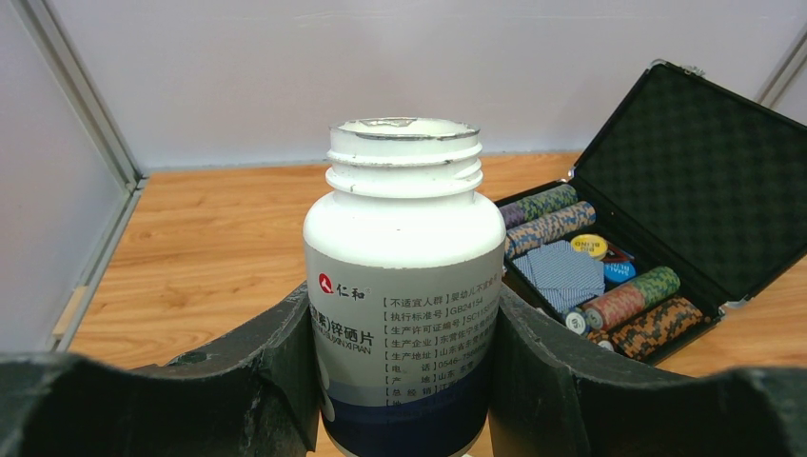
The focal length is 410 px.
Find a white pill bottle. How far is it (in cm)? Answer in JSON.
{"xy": [404, 230], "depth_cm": 8.2}
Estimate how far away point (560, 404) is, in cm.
6.8
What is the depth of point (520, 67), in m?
0.689
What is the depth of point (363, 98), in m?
0.686
